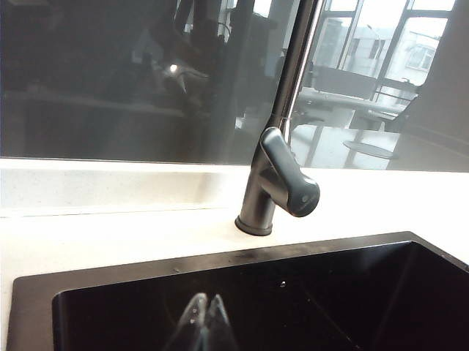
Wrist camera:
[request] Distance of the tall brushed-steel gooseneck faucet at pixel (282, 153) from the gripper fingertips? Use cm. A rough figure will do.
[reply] 21
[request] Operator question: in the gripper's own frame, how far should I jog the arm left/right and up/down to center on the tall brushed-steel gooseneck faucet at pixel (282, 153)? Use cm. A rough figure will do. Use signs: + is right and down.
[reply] 4, 5
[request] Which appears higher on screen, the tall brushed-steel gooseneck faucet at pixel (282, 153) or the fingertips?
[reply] the tall brushed-steel gooseneck faucet at pixel (282, 153)
